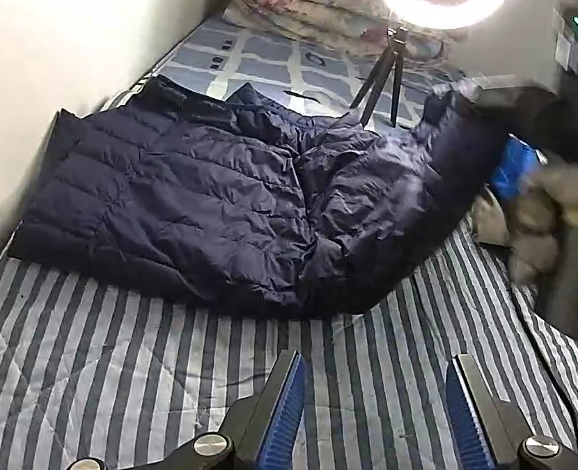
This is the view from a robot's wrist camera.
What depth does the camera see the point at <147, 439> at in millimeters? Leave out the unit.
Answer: 265
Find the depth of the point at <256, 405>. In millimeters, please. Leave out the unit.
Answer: 94
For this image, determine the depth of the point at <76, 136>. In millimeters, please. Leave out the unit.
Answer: 446
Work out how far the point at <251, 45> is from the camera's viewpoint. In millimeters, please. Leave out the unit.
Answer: 1028
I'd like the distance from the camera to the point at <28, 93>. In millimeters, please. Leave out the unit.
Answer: 383
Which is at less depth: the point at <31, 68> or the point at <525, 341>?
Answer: point at <31, 68>
